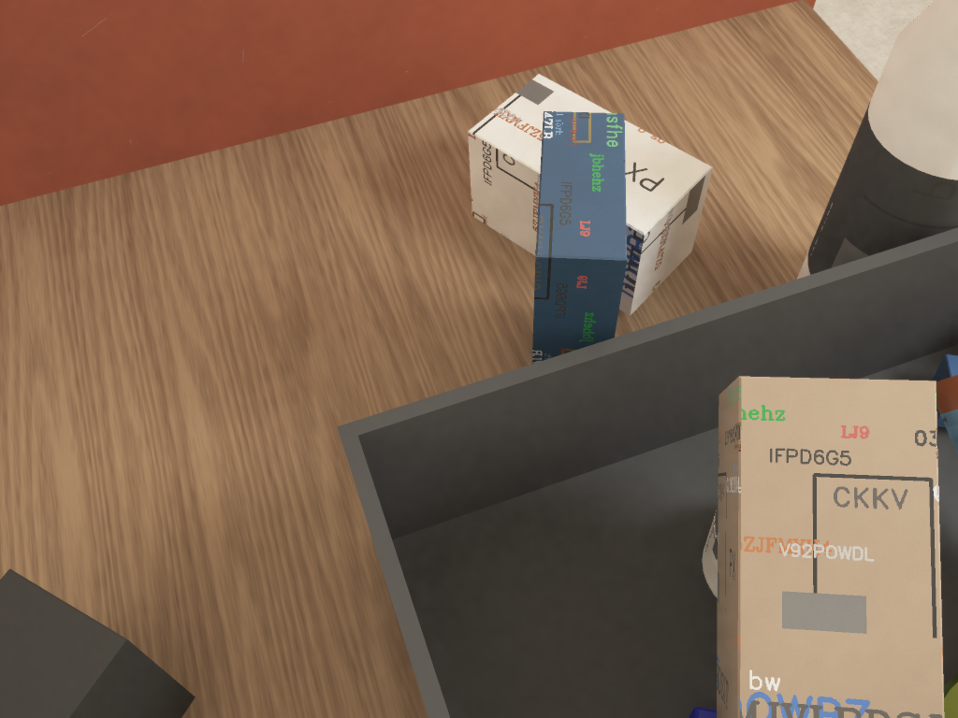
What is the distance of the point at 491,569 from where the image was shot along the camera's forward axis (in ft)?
1.572

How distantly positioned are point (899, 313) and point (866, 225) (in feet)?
0.171

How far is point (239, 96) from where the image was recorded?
0.633 m

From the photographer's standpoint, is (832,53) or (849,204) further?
(832,53)

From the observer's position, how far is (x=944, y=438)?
1.684ft

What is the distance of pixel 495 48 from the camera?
674mm

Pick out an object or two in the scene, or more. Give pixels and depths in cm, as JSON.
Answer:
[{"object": "box", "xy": [579, 232], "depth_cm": 38.6}]

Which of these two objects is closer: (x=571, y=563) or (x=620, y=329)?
(x=571, y=563)

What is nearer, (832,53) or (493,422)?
(493,422)

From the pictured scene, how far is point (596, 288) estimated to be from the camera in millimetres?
395

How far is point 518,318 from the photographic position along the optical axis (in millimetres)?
572

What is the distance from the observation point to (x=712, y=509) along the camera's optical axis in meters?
0.494

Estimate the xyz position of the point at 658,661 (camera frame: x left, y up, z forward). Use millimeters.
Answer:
(-88, -149, 451)

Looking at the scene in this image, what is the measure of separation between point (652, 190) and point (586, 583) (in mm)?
223

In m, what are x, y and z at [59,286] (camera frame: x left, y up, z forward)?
(0.273, 0.047, 0.597)

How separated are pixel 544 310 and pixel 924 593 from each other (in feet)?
0.612

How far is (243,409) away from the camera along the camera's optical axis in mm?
541

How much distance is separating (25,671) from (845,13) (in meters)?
1.922
